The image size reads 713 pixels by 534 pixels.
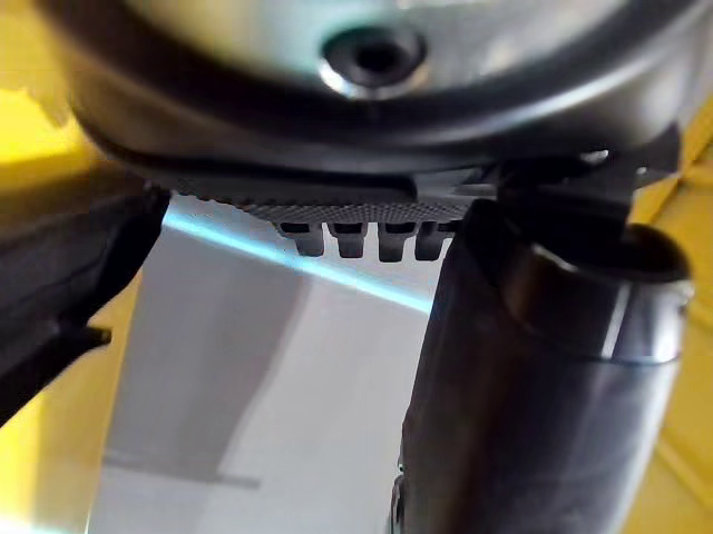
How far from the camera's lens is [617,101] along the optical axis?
0.133 feet

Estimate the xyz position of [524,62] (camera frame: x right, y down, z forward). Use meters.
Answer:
(0.018, -0.026, 0.039)

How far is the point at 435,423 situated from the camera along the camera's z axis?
0.061 m

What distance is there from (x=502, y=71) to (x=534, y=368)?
3.9 centimetres

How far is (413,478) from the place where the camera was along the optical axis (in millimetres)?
68

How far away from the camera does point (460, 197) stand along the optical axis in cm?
6.0

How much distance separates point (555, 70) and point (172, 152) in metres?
0.056

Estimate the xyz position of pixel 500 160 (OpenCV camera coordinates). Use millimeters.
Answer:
(19, -18, 49)

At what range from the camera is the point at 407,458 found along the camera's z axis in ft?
0.234

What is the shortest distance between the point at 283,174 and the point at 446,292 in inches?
1.35

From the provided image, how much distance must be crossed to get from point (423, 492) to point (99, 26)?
0.088m

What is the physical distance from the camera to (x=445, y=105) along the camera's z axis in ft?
0.143

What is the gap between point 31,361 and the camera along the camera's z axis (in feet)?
0.501

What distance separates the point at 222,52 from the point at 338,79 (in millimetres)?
15

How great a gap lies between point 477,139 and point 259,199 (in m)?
0.043

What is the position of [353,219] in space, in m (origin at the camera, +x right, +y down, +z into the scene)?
(-0.005, -0.017, 0.086)

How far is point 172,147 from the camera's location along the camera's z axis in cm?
5.2

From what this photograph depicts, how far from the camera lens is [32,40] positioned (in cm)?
13.0
